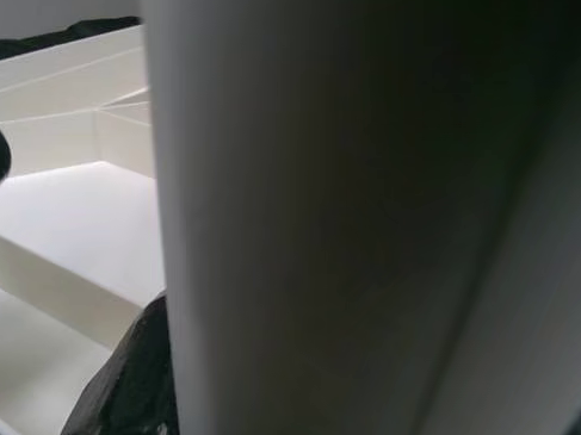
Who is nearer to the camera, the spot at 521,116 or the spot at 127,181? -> the spot at 521,116
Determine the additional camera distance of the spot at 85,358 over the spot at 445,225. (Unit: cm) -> roughly 10.0 cm
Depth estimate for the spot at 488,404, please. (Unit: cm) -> roughly 5.7 cm
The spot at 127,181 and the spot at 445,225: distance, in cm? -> roughly 22.4 cm
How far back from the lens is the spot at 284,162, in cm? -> roughly 4.7 cm
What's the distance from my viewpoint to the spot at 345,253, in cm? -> roughly 4.8 cm
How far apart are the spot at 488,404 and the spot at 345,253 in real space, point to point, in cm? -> roughly 2.7 cm
